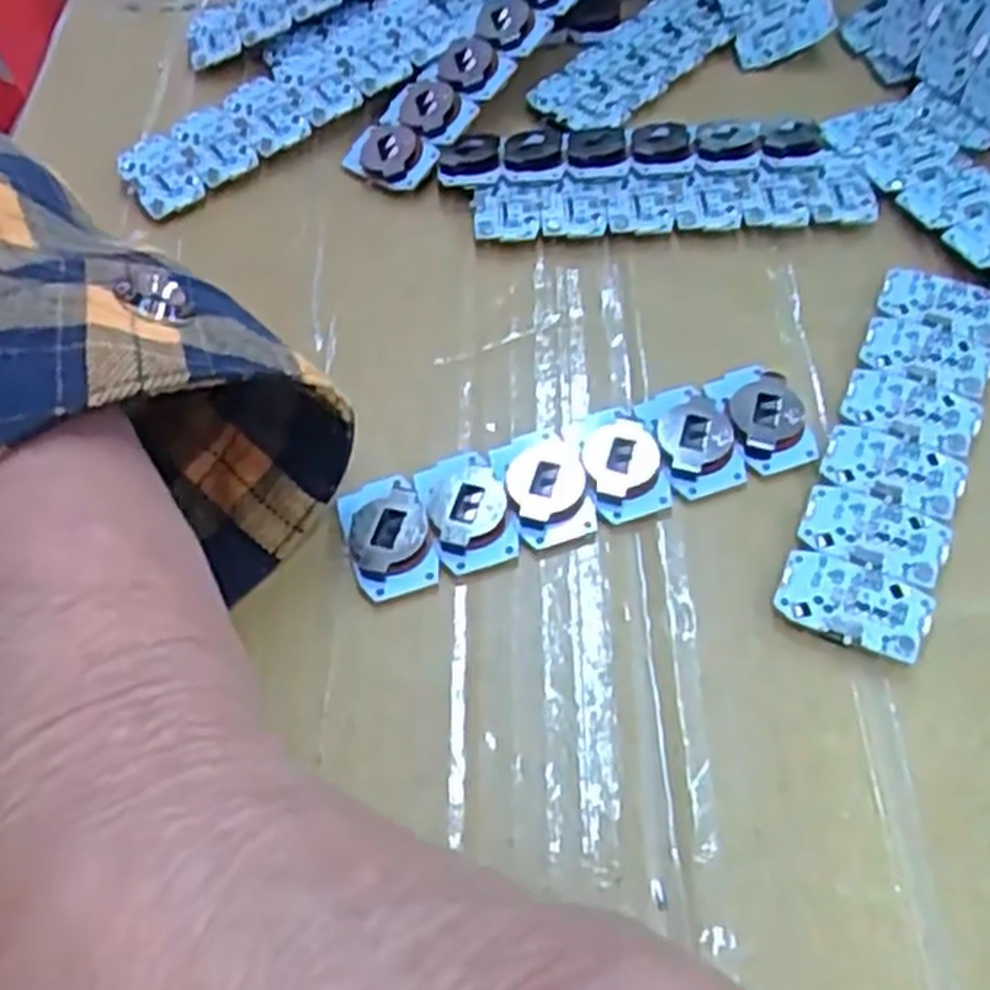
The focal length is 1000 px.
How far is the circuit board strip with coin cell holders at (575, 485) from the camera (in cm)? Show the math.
Edges: (347, 552), (804, 408)
Physical size ≈ 10.8 cm
Size in the image = √((804 − 347)² + (552 − 408)²) = 479 px
Distance from the camera = focal length × physical size ÷ size in the image = 1000 × 10.8 ÷ 479 = 22.5 cm
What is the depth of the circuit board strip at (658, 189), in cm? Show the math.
Edges: (445, 186), (862, 170)
Physical size ≈ 11.7 cm
Size in the image = √((862 − 445)² + (186 − 170)²) = 417 px
Distance from the camera = focal length × physical size ÷ size in the image = 1000 × 11.7 ÷ 417 = 28.1 cm
